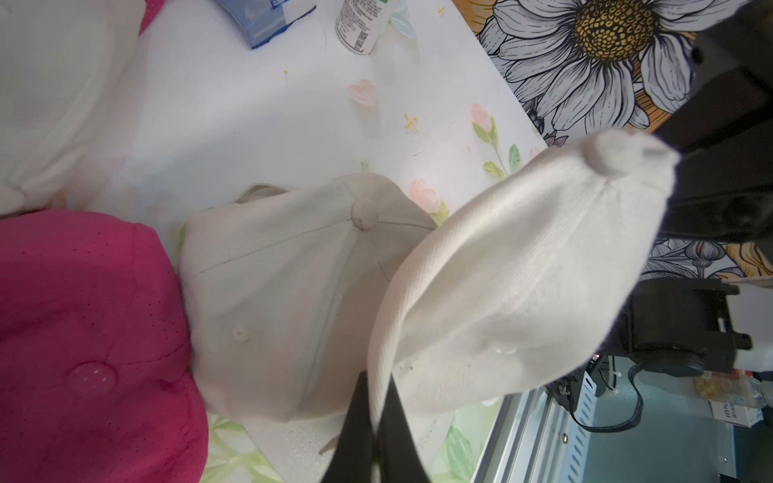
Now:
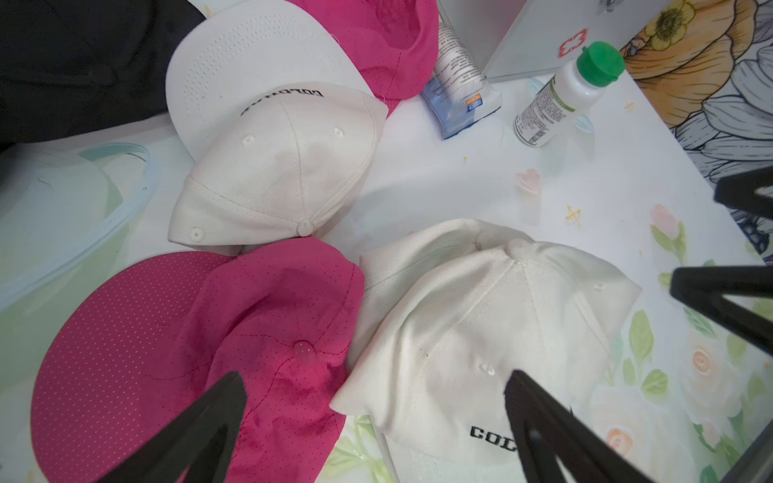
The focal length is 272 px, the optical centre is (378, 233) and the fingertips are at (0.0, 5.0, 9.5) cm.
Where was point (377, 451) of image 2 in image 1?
[249, 442]
